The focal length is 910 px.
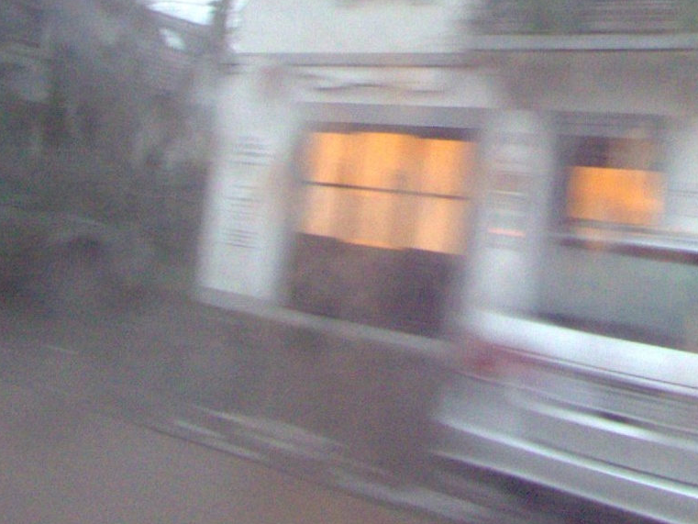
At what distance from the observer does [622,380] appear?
11.4ft

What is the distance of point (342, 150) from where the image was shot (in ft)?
37.4

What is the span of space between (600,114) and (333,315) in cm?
396

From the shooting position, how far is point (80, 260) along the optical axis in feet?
36.5

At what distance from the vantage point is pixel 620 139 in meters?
8.79

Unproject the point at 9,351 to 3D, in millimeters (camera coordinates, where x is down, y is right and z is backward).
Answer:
(700, -2734, -8046)

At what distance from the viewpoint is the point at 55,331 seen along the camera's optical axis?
30.2 feet

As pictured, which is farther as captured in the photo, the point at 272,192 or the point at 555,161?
the point at 272,192

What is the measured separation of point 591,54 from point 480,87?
172 cm

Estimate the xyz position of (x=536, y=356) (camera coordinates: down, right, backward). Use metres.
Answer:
(0.40, 0.82, -3.88)

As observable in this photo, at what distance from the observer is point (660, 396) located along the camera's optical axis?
3.41 meters

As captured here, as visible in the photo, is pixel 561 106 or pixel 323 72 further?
pixel 323 72

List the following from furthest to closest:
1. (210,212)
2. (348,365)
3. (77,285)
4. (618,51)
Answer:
(210,212) > (77,285) > (348,365) > (618,51)

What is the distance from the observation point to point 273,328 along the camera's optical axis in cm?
1084

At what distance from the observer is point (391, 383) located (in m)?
8.10

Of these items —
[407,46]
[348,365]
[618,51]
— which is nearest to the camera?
[618,51]

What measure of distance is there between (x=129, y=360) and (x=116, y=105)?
12.5 meters

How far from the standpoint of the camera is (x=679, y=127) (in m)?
8.16

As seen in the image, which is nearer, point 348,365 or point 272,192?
point 348,365

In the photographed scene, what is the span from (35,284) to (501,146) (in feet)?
17.7

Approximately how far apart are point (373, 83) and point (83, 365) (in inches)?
190

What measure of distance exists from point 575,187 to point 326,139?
371 centimetres

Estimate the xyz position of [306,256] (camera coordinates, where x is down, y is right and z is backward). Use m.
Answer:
(-0.07, -0.48, -11.48)
